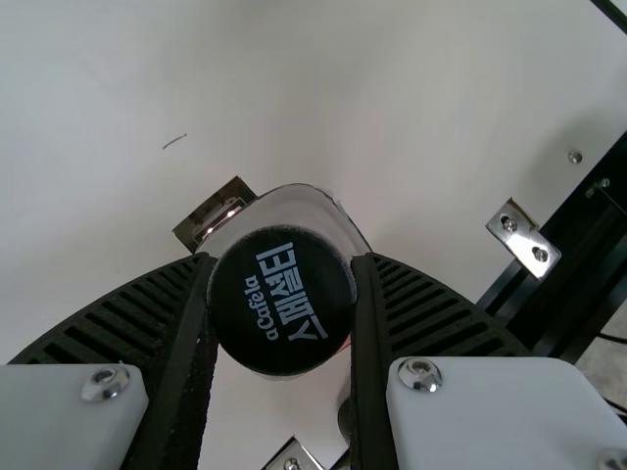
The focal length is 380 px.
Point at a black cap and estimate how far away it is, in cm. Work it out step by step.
Location: (281, 286)
Endpoints: (270, 374), (291, 226)
Span in pixels = √((291 − 270)² + (374 − 226)²) = 149 px
True span ≈ 4.2 cm
Distance = focal length × true span / span in pixels = 380 × 4.2 / 149 = 10.7 cm
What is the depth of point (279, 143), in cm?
33.3
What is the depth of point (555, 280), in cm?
34.7
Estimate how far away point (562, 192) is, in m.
0.36
